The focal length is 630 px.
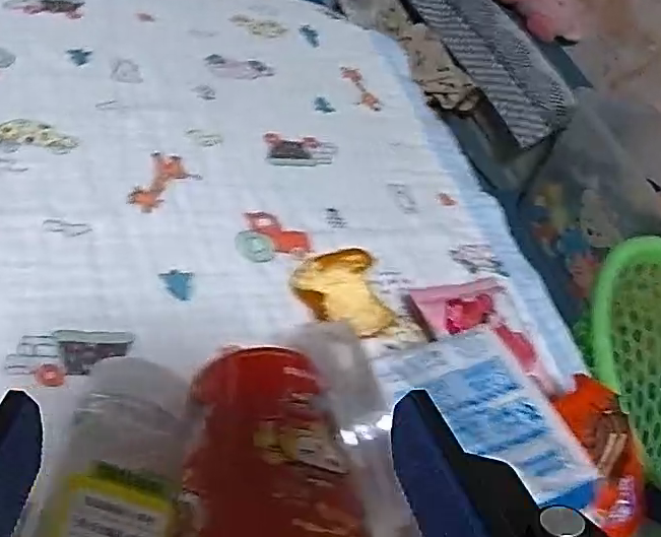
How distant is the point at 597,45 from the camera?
116.4 centimetres

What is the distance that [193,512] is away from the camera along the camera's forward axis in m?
0.184

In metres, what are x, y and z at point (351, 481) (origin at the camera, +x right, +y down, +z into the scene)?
(0.009, 0.070, 0.200)

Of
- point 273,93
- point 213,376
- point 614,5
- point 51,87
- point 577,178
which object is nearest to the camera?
point 213,376

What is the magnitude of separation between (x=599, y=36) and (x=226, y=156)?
3.569 feet

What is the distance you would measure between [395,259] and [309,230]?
0.058 m

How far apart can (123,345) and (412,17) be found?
118.6cm

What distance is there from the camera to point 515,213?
3.454 ft

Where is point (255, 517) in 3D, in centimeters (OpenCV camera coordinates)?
(-2.0, 7.5, 17.7)

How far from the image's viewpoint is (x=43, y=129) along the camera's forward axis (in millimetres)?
319

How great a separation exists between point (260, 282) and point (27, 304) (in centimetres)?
12.0

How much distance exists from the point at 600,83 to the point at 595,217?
416 mm

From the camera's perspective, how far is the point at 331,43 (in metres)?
0.522

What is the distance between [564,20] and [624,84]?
17.8 cm

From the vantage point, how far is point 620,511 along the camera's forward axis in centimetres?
31.1

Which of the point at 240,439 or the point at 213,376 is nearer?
the point at 240,439

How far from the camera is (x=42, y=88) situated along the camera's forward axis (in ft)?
1.108

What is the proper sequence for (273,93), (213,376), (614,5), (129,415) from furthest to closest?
(614,5)
(273,93)
(213,376)
(129,415)

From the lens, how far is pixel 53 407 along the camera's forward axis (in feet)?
0.766

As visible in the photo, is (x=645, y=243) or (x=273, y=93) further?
(x=645, y=243)

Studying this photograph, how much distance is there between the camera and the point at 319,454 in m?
0.201

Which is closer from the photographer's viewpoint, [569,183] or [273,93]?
[273,93]

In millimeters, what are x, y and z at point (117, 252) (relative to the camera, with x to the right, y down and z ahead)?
(-104, -8, 294)
